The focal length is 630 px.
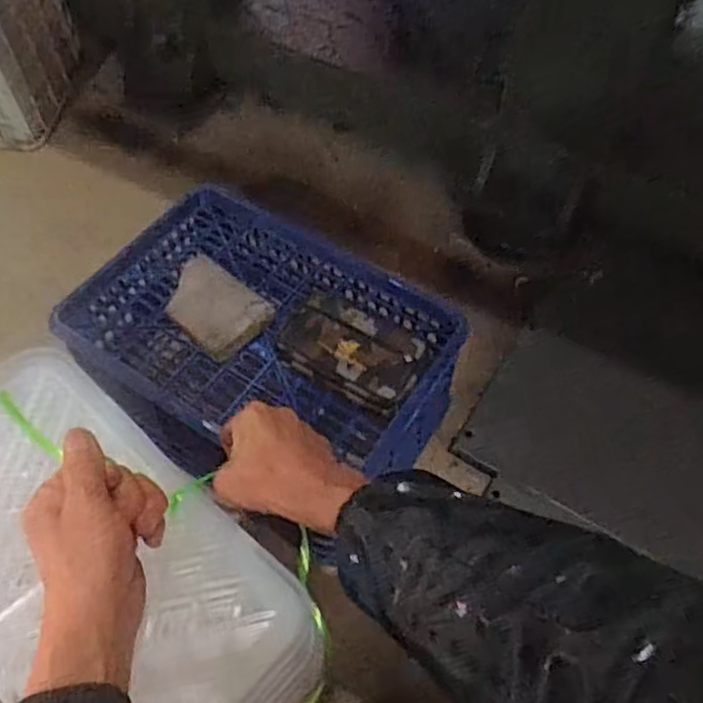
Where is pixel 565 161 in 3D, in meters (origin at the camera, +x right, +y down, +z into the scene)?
(0.346, -0.307, 1.021)

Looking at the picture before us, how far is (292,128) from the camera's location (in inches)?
51.35

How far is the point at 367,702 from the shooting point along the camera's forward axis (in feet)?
2.378

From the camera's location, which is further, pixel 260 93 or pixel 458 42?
pixel 260 93

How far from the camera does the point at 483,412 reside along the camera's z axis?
93.5cm

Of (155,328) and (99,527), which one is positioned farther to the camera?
(155,328)

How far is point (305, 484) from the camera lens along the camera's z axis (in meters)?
0.441

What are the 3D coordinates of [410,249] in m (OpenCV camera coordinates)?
(0.110, -0.191, 1.180)

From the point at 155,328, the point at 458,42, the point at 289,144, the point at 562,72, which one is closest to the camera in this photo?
the point at 155,328

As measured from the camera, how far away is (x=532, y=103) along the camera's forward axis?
1.015 m

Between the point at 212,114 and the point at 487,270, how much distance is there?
0.677 m

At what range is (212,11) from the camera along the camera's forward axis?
1270mm

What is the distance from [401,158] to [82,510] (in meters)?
0.986

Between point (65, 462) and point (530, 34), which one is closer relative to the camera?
point (65, 462)

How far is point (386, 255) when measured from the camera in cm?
118.8

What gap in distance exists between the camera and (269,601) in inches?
16.36

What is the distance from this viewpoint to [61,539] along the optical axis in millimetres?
367

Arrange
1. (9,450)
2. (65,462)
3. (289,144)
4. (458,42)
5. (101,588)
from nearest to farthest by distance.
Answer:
(101,588), (65,462), (9,450), (458,42), (289,144)

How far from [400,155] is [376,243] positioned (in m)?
0.179

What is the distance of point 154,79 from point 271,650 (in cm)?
122.2

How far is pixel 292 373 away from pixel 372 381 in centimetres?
10.8

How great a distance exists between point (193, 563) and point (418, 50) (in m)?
1.030

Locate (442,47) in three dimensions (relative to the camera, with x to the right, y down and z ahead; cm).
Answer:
(16.2, -54.4, 113.0)
